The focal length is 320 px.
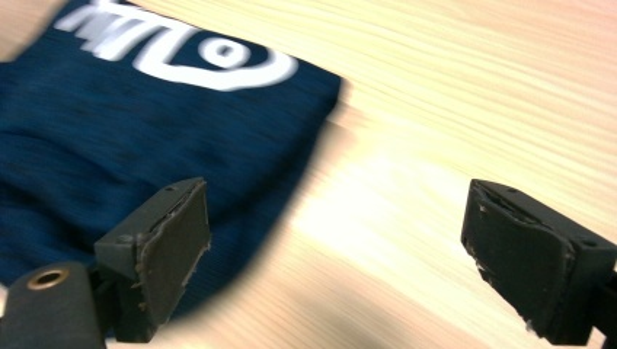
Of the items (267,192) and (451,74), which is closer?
(267,192)

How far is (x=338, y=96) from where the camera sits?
21.3cm

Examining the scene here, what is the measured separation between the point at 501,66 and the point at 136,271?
26.3 centimetres

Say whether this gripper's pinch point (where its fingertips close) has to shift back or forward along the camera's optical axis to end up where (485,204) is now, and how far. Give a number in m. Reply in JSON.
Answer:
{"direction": "back", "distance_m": 0.031}

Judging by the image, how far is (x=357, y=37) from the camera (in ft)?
0.825

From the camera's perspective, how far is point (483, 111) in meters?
0.207

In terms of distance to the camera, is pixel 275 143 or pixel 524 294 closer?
pixel 524 294

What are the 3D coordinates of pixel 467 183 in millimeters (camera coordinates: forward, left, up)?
(177, -90, -6)

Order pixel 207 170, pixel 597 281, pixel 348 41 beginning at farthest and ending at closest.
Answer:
pixel 348 41 > pixel 207 170 > pixel 597 281

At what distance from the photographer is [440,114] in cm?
20.6

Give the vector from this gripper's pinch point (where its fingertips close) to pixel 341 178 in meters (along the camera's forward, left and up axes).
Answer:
(0.069, -0.010, 0.004)

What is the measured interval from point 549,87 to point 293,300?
22.2 centimetres

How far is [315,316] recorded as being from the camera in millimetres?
142

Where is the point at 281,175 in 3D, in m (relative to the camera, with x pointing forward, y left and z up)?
(0.181, 0.015, -0.001)

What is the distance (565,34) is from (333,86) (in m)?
0.198

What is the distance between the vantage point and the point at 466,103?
0.690 ft

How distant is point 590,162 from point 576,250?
0.168m

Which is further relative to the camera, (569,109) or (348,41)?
(348,41)

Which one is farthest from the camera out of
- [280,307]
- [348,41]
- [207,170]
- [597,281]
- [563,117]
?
[348,41]

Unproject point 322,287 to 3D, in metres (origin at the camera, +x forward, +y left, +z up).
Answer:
(0.149, -0.007, -0.053)

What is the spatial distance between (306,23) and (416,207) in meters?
0.180

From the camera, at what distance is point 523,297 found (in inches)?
2.84

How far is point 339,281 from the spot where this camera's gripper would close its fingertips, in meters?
0.058

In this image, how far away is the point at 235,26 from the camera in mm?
262

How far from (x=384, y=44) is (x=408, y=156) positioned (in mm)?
107

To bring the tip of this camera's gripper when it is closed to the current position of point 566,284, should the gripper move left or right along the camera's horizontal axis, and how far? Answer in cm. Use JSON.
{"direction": "right", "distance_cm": 4.2}

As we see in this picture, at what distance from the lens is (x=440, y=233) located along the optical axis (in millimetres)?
162
